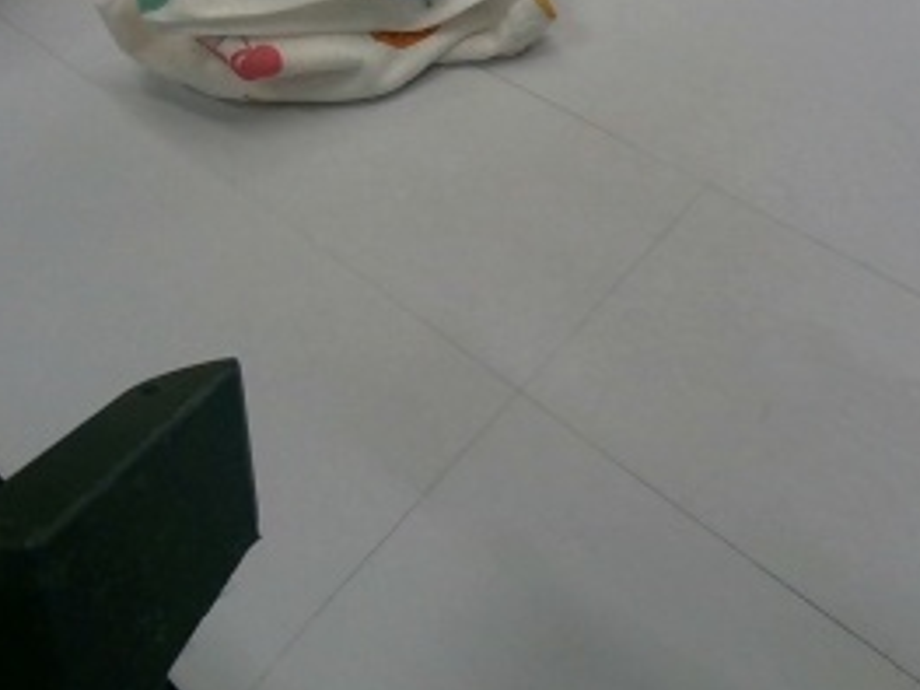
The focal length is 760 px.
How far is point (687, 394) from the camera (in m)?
0.206
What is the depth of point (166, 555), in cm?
7.6
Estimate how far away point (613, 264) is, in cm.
23.0
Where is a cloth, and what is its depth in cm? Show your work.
Pixel: (327, 5)
Edge pixels: (103, 10), (554, 10)
Size in pixels = 554 - 103 = 451 px
Physical size ~ 16.2 cm
Distance from the camera = focal length * physical size / size in pixels = 760 * 16.2 / 451 = 27.3 cm
